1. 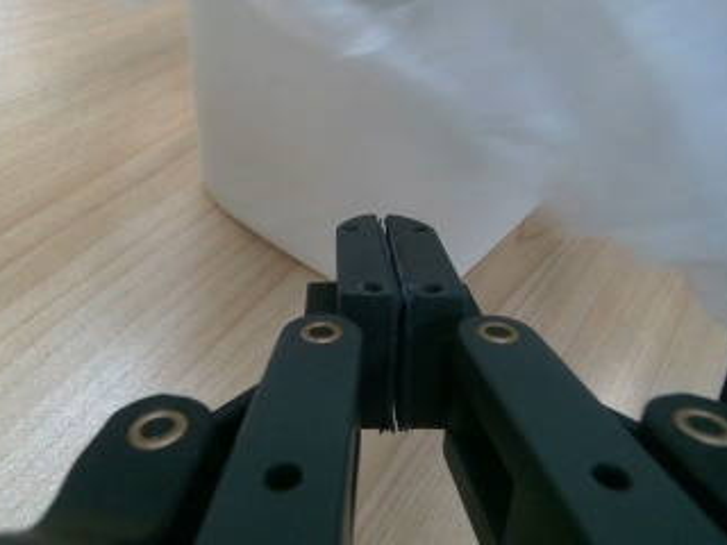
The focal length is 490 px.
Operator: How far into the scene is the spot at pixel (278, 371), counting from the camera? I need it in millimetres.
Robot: Looks like 69 mm.
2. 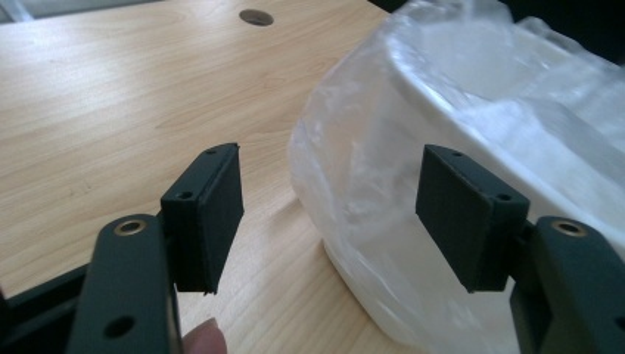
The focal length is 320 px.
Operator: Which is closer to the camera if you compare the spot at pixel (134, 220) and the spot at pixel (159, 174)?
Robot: It looks like the spot at pixel (134, 220) is nearer.
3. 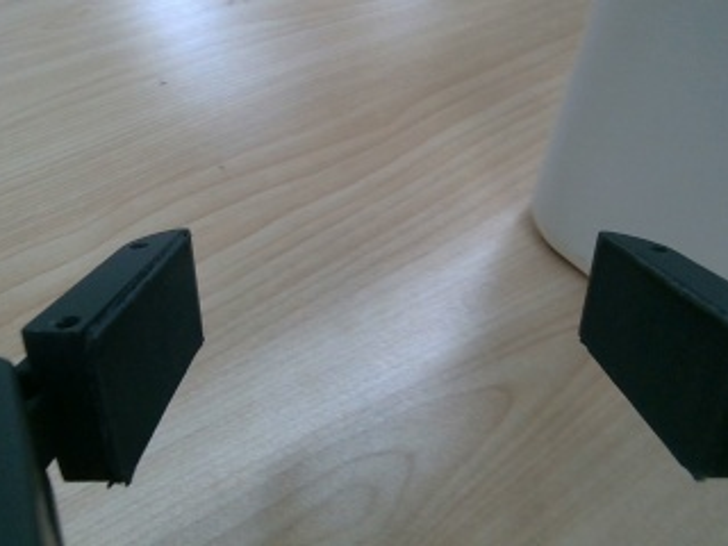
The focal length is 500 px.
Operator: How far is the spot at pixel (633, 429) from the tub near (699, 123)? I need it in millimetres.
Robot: The distance is about 87 mm.
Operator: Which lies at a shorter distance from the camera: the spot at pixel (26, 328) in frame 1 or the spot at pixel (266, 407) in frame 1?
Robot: The spot at pixel (266, 407) in frame 1 is closer to the camera.
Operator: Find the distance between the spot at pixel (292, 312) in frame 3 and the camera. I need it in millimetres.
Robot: Roughly 170 mm from the viewpoint.
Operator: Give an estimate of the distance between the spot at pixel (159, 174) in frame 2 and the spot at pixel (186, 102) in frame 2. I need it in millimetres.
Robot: Close to 92 mm.
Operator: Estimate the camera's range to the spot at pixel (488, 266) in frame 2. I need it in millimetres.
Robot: I'd say 75 mm.
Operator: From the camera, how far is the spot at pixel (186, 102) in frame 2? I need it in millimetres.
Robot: The camera is 309 mm from the spot at pixel (186, 102) in frame 2.
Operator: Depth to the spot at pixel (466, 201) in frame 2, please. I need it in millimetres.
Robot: It's 78 mm away.
